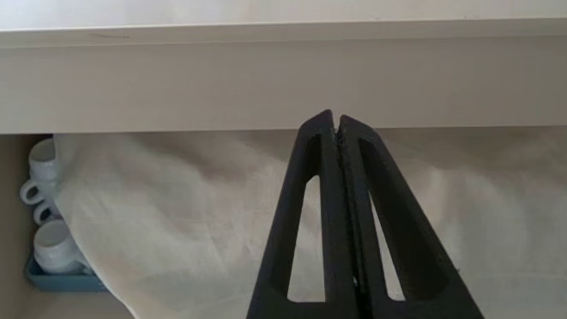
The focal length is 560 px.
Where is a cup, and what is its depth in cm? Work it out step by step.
Pixel: (57, 251)
Opposite edges: (41, 226), (69, 273)
Apparent size = sqrt((69 - 41)^2 + (273 - 226)^2) = 55 px
True size ≈ 7.7 cm
Distance = focal length * true size / apparent size = 560 * 7.7 / 55 = 78.4 cm
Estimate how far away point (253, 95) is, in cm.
43.4
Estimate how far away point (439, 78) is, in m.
0.415
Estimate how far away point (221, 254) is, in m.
0.720
